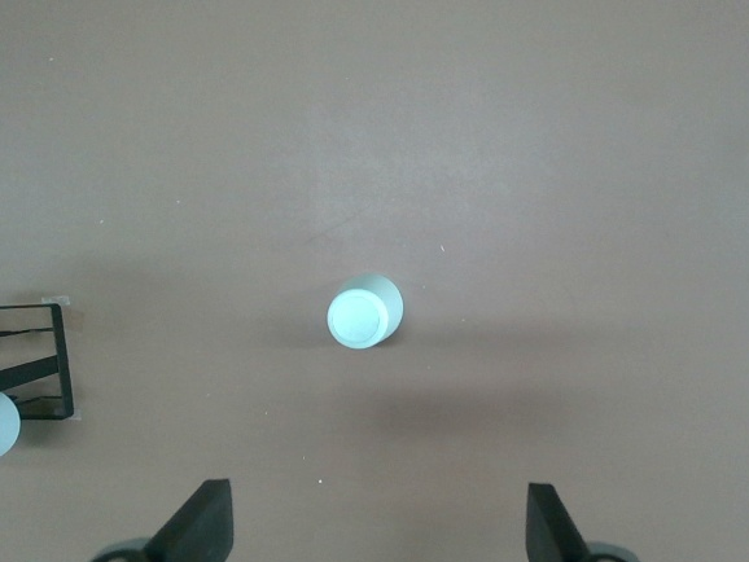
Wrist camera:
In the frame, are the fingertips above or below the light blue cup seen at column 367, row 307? below
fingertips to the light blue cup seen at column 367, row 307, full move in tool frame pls 3.2 cm to the left, 3.0 cm up, 29.8 cm forward
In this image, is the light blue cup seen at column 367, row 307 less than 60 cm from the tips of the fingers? yep
